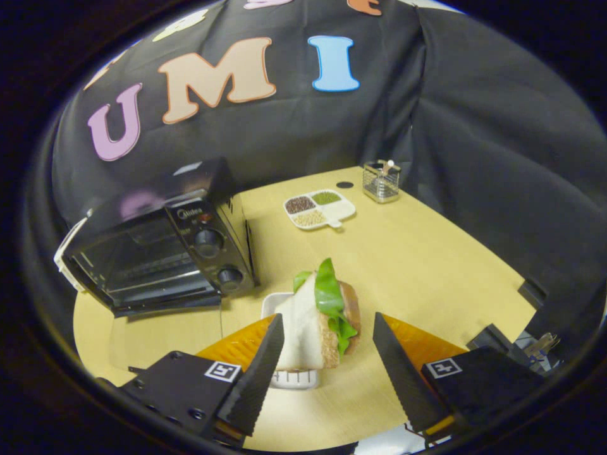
Find the distance between the spot at (x=379, y=208) and the camera.
(A) 97 cm (B) 50 cm
B
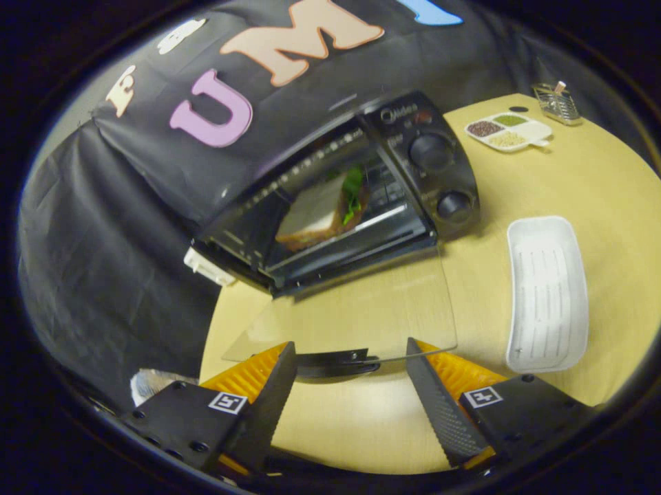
Find the distance between the spot at (x=416, y=238) and the camera.
(A) 40 cm (B) 24 cm
B
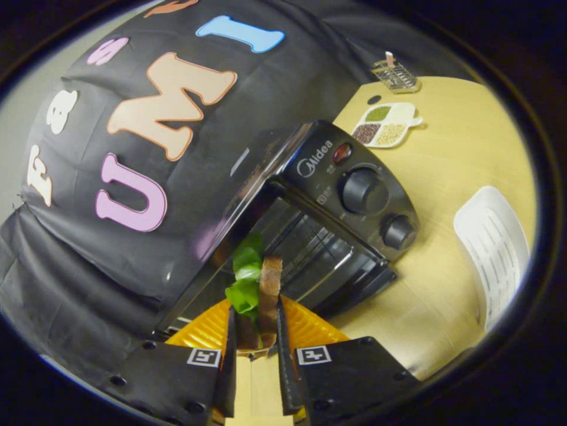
Find the distance between the divided dish near (x=384, y=124) and the camera.
(A) 58 cm (B) 34 cm
B
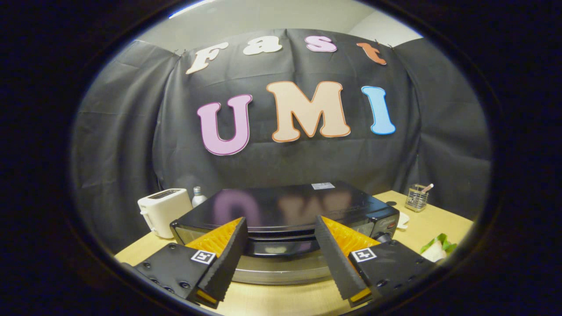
Find the distance between the spot at (x=230, y=172) and the camera.
(A) 61 cm (B) 128 cm
A
